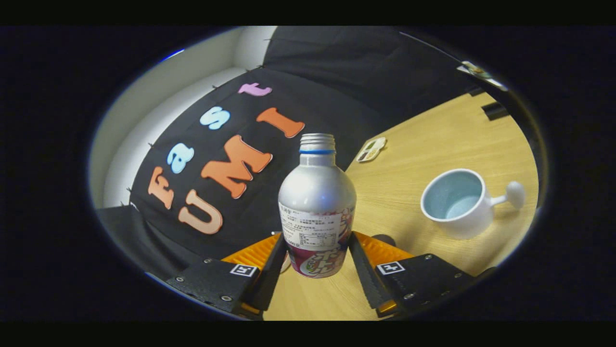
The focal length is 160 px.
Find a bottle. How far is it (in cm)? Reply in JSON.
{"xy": [317, 198], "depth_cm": 10.0}
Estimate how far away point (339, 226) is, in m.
0.11
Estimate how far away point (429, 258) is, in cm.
6.5
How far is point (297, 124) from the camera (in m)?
0.71
